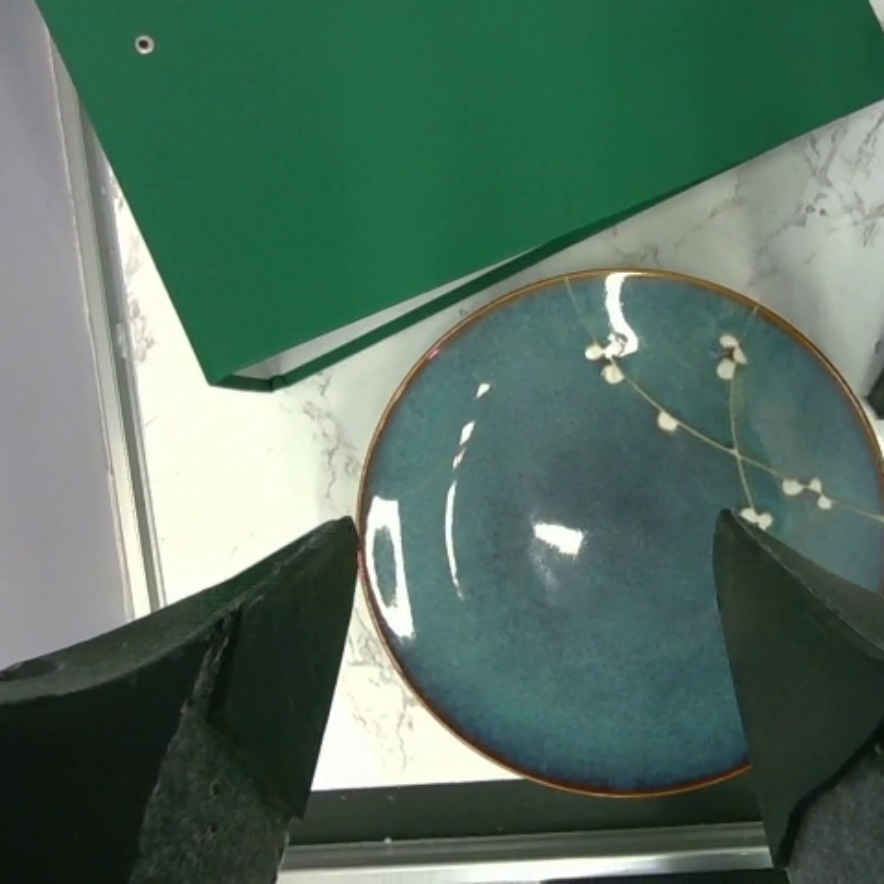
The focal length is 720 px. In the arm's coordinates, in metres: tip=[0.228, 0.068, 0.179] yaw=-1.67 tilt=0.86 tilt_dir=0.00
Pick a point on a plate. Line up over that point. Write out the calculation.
Plate: at (558, 455)
Going straight down, the gripper lands at: (580, 477)
Gap right in the picture ≈ -0.009 m
Gap up in the picture ≈ 0.009 m
Picture right, in the arm's axes = (cos(yaw), sin(yaw)) = (cos(-1.67), sin(-1.67)) = (-0.099, -0.995)
Picture up, in the arm's axes = (-sin(yaw), cos(yaw)) = (0.995, -0.099)
Move = gap right × picture right + gap up × picture up = -0.009 × (-0.099, -0.995) + 0.009 × (0.995, -0.099) = (0.010, 0.008) m
New position = tip + move = (0.228, 0.068) + (0.010, 0.008) = (0.238, 0.076) m
Distance to move = √(0.010² + 0.008²) = 0.013 m
Lined up already (within 0.02 m)? 0.013 < 0.02, so yes
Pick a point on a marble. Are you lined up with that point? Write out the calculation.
Marble: at (825, 229)
Going straight down, the gripper lands at: (580, 477)
Gap right in the picture ≈ 0.104 m
Gap up in the picture ≈ 0.104 m
Picture right, in the arm's axes = (cos(yaw), sin(yaw)) = (cos(-1.67), sin(-1.67)) = (-0.099, -0.995)
Picture up, in the arm's axes = (-sin(yaw), cos(yaw)) = (0.995, -0.099)
Move = gap right × picture right + gap up × picture up = 0.104 × (-0.099, -0.995) + 0.104 × (0.995, -0.099) = (0.093, -0.114) m
New position = tip + move = (0.228, 0.068) + (0.093, -0.114) = (0.321, -0.046) m
Distance to move = √(0.093² + (-0.114)²) = 0.147 m
Lined up (within 0.02 m)? 0.147 ≥ 0.02, so no
